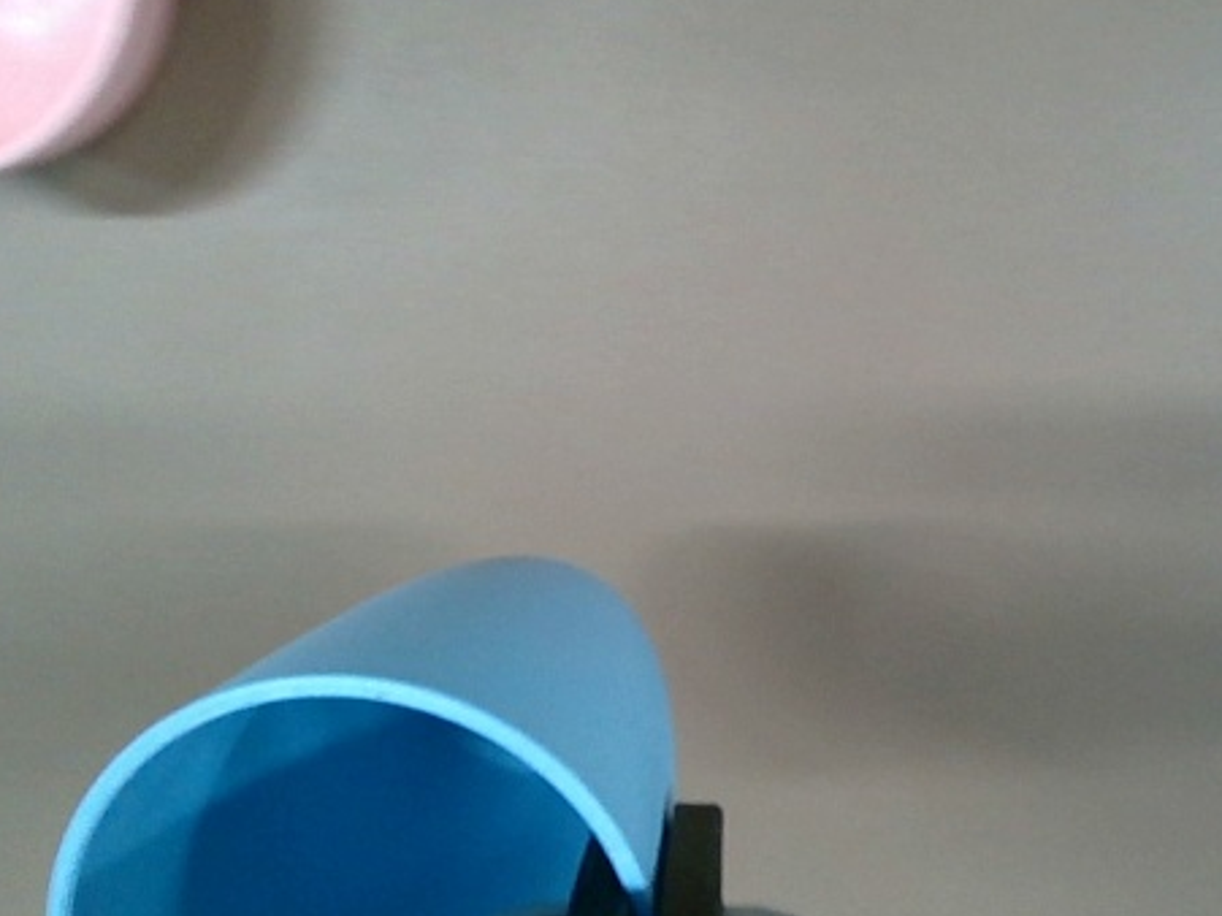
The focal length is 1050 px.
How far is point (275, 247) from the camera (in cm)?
34.2
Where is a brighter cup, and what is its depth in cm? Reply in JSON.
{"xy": [407, 781], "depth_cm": 20.0}
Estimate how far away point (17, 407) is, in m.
0.357
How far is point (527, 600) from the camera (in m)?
0.178
